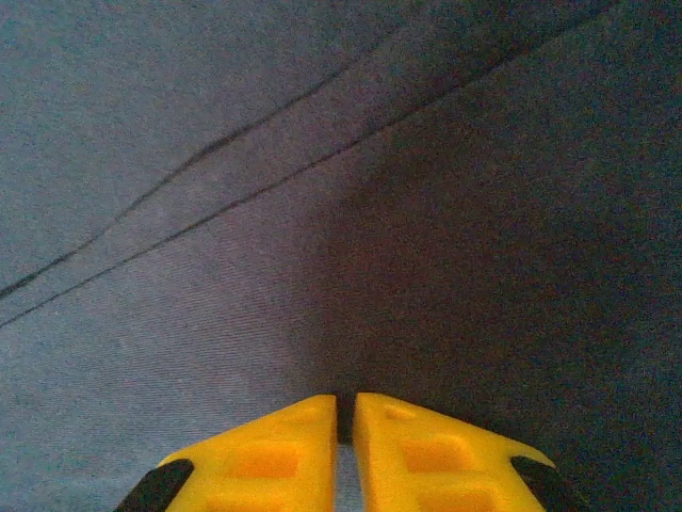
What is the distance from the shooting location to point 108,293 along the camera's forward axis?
0.400 ft

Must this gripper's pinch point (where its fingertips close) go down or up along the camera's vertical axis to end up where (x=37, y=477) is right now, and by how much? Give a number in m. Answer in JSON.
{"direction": "down", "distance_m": 0.052}

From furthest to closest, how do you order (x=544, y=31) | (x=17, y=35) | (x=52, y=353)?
(x=52, y=353), (x=17, y=35), (x=544, y=31)

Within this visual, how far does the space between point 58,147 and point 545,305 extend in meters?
0.128

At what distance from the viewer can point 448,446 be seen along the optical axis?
69 mm

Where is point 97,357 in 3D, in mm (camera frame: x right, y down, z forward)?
(-77, 31, 132)

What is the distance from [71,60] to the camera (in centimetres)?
10.6

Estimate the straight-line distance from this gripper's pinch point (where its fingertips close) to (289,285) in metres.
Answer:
0.032

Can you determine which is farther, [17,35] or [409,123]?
[17,35]

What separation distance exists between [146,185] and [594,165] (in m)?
0.097

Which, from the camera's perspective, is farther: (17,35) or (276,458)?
(17,35)

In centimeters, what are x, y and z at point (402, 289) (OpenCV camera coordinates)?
(1.2, 0.6, 8.2)

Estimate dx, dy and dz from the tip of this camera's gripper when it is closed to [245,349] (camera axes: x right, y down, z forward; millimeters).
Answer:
(-25, -13, 11)

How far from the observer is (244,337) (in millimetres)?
103

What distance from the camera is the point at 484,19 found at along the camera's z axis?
0.215ft

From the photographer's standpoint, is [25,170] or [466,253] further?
[25,170]

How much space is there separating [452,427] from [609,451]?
0.091 feet

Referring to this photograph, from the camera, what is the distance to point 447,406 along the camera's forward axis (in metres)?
0.083

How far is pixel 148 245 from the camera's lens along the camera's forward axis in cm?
11.0

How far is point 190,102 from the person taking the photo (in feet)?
0.306

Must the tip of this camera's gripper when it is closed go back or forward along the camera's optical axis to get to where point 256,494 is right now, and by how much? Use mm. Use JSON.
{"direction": "back", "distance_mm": 36}

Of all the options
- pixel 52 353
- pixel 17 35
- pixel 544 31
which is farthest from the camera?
pixel 52 353

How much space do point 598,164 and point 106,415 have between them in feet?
0.499

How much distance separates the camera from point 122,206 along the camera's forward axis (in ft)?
0.363

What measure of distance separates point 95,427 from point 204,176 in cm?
10.2

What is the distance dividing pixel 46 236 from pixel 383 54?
0.116 meters

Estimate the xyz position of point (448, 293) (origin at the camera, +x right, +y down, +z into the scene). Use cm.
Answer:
(2.0, 0.6, 7.8)
